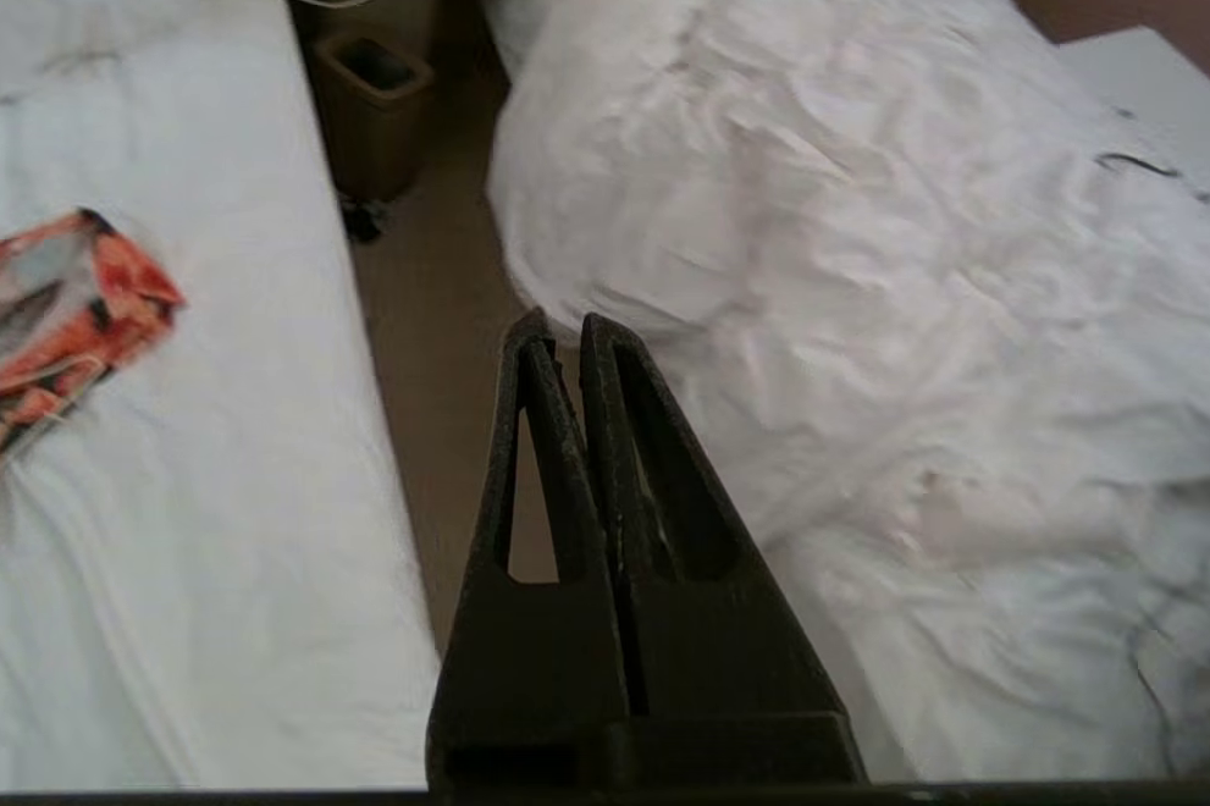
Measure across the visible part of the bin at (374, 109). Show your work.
Real size ≈ 33.0 cm
Opposite edges: (374, 31), (374, 199)
Size in the image = 199 − 31 = 168 px
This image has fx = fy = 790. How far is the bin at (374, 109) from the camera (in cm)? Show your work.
Depth = focal length × real size ÷ size in the image = 790 × 33.0 ÷ 168 = 155.2 cm
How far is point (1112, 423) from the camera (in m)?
0.875
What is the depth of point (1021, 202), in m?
1.015
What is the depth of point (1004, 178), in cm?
103.0
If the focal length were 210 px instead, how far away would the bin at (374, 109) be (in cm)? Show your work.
Depth = focal length × real size ÷ size in the image = 210 × 33.0 ÷ 168 = 41.2 cm
